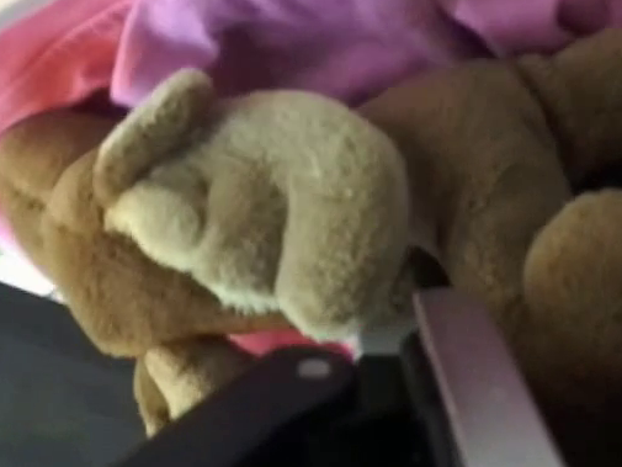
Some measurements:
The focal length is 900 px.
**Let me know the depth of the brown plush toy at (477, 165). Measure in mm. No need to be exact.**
145

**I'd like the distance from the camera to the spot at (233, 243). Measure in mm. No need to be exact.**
142

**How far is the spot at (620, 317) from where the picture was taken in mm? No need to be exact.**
116

